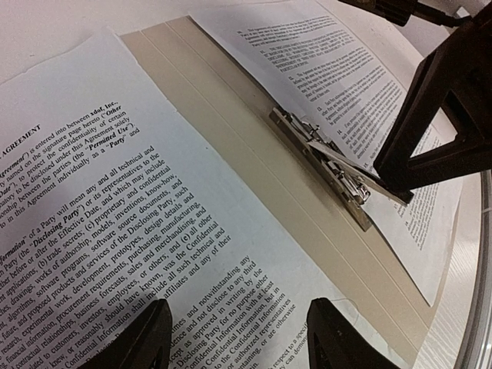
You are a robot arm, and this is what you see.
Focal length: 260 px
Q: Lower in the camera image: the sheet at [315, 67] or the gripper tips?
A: the gripper tips
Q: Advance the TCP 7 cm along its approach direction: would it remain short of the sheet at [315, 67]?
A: yes
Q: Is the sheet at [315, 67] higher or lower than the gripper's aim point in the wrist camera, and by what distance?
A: up by 8.8 cm
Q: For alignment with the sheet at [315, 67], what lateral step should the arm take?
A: right by 6.6 cm
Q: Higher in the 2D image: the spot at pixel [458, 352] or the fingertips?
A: the fingertips
